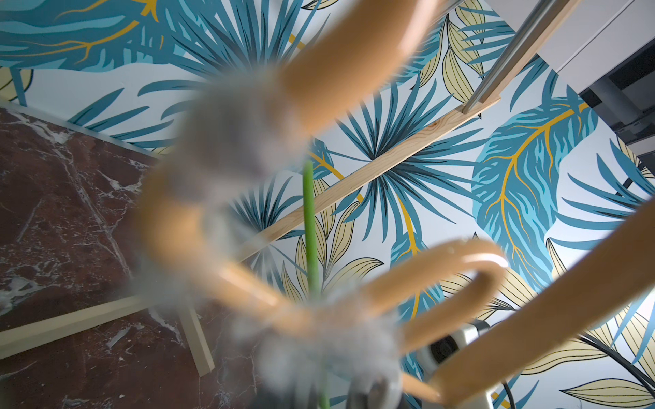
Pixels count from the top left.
- Compute the depth of the surface at (341, 264) in camera coordinates. (in cm) Number only.
= 65.7
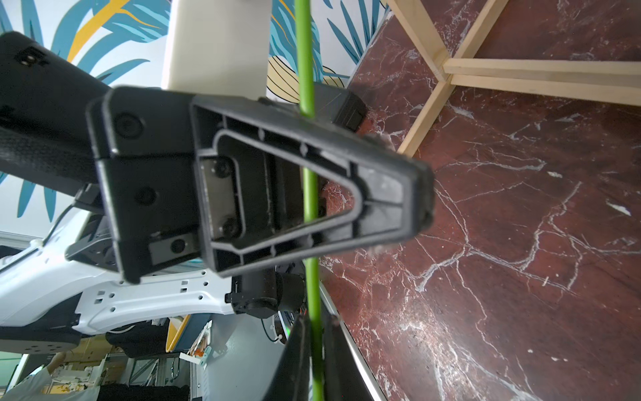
- Compute the depth of the surface at (47, 58) in camera coordinates. (in cm) Number only.
= 11.1
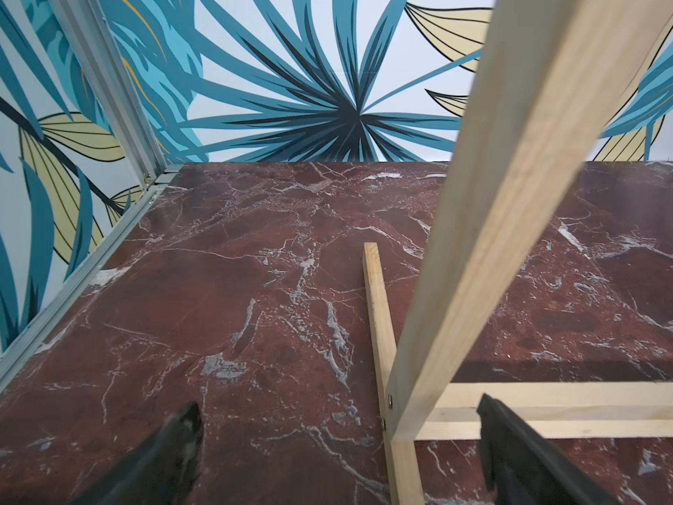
- Compute the depth of the surface at (375, 52) in camera coordinates. (in cm) Number only.
= 35.6
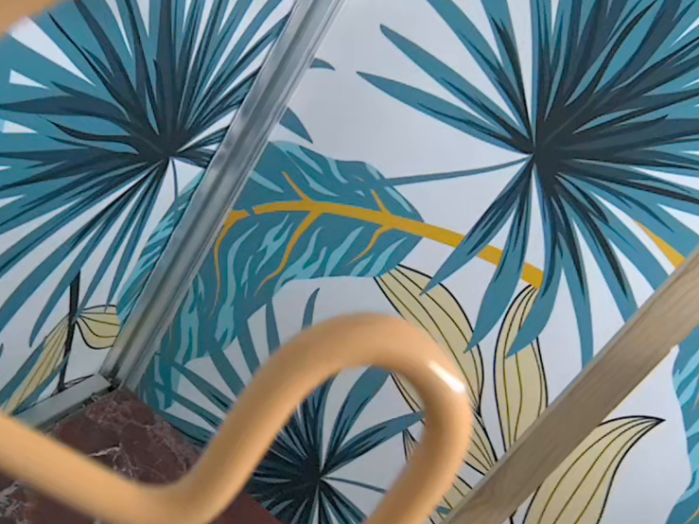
- Compute the depth of the surface at (500, 515) in camera coordinates. (in cm) Number only.
= 37.7
